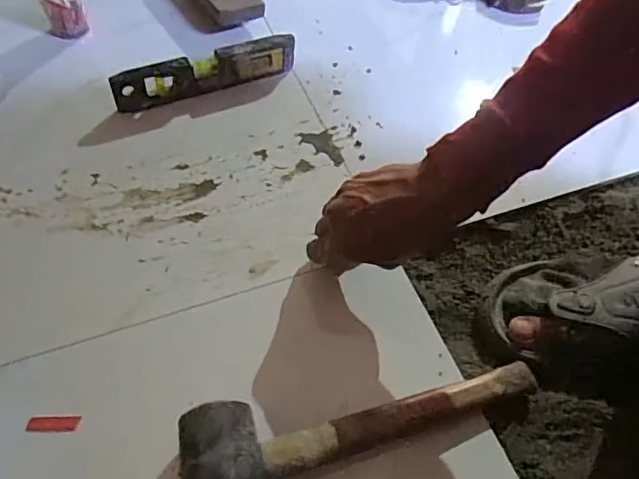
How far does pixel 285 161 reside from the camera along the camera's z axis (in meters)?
0.56

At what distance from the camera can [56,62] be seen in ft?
2.03

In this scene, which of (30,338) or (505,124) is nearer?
(505,124)

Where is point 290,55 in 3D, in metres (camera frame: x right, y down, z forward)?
(-0.033, -0.213, 0.622)

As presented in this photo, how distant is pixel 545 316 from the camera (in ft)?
1.50

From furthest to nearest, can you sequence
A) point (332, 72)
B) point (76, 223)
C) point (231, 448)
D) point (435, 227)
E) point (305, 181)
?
point (332, 72), point (305, 181), point (76, 223), point (435, 227), point (231, 448)

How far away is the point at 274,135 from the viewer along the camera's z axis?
574 millimetres

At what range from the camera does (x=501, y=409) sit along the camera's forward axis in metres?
0.43

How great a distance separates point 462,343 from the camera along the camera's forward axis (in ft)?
1.53

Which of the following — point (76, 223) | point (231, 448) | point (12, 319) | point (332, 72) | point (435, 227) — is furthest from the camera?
point (332, 72)

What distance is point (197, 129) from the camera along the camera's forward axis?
57.0 centimetres

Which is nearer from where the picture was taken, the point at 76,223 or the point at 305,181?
the point at 76,223

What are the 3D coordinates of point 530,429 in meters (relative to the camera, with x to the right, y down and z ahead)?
(0.167, 0.151, 0.427)

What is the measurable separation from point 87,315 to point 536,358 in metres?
0.37

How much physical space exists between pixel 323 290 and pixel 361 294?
3.4 centimetres

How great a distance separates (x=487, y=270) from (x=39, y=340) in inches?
15.80

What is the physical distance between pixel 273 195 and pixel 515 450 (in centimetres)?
30.9

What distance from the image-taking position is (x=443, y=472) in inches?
15.85

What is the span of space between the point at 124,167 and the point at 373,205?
28.0cm

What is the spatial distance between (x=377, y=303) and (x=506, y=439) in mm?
148

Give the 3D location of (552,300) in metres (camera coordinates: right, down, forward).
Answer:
(0.199, 0.052, 0.460)

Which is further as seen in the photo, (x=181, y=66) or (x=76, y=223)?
(x=181, y=66)

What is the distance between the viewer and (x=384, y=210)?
39.3cm
